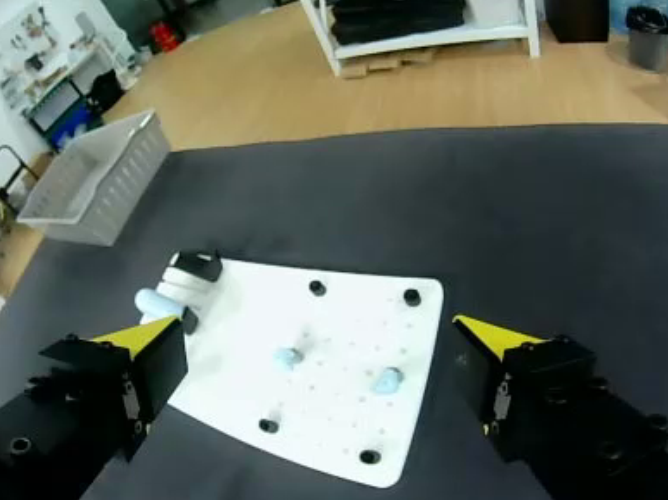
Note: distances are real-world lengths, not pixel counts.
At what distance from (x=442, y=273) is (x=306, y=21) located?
3.088 meters

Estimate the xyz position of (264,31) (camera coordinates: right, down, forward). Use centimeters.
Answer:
(-63.2, -194.8, 283.0)

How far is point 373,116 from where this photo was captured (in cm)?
161.8

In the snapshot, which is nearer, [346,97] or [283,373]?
[283,373]

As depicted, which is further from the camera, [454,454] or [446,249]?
[446,249]

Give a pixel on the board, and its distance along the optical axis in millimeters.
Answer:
(339,421), 244 millimeters

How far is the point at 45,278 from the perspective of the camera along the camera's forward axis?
0.520m

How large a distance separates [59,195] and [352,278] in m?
0.693

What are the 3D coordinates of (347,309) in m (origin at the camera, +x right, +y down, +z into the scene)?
(0.011, 0.048, 0.293)

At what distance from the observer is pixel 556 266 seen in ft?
0.802

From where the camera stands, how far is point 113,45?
11.321ft

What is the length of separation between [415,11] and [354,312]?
1.796m

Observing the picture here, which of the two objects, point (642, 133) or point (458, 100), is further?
point (458, 100)

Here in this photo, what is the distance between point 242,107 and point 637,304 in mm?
2284

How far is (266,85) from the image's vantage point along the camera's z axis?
2.183 meters

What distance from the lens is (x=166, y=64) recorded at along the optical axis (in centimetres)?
348.2

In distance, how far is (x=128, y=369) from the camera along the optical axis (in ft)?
0.233

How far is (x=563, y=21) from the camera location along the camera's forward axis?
1315 mm
